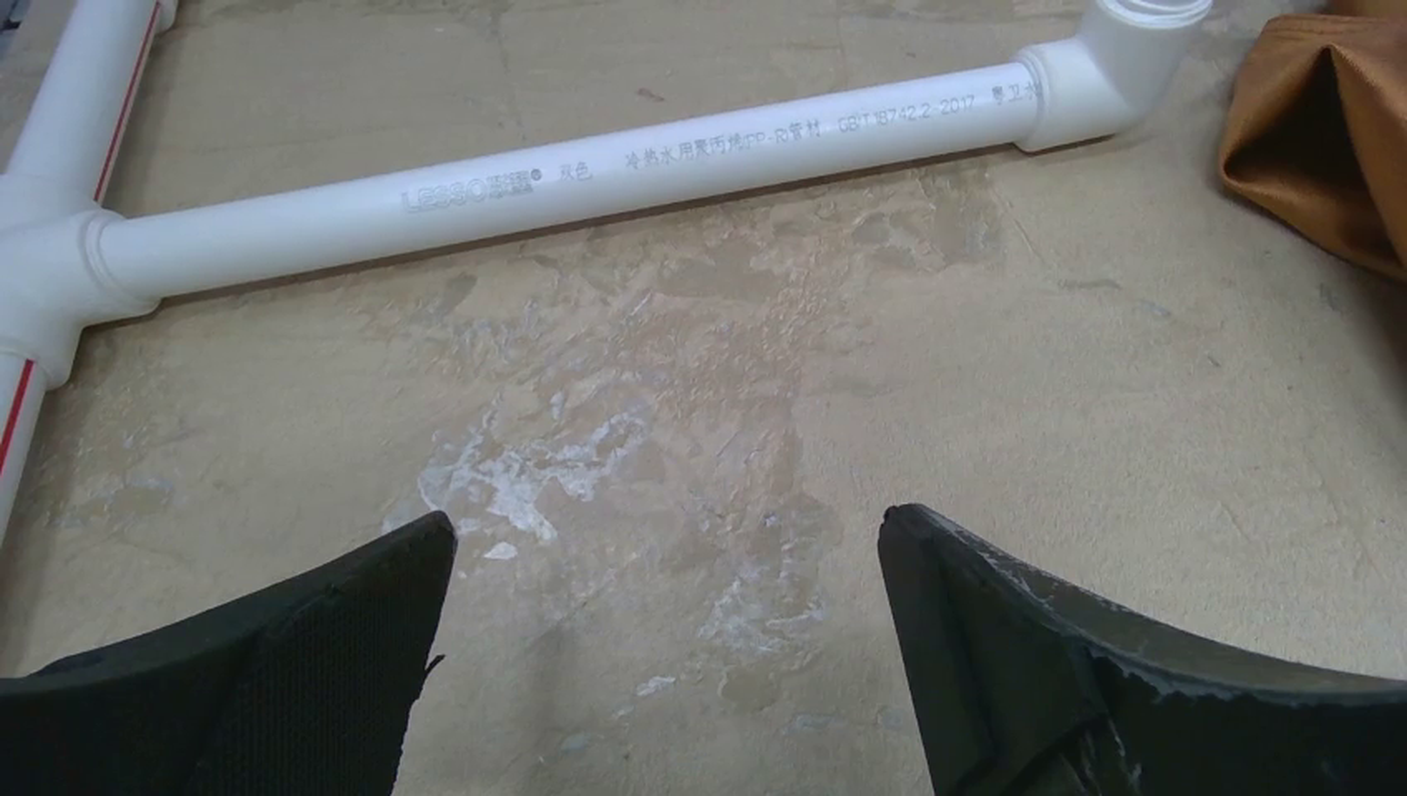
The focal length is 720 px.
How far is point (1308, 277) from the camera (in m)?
0.219
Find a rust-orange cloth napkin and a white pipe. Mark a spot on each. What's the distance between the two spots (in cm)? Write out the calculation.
Rust-orange cloth napkin: pixel (1316, 116), depth ≈ 20.9 cm
White pipe: pixel (588, 178), depth ≈ 22.3 cm
Difference across the image ≈ 21.8 cm
Depth difference = 22.3 - 20.9 = 1.4 cm
Distance = √(difference across the image² + depth difference²) = √(21.8² + 1.4²) = 21.8 cm
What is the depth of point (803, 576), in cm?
18.3
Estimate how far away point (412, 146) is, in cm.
27.2
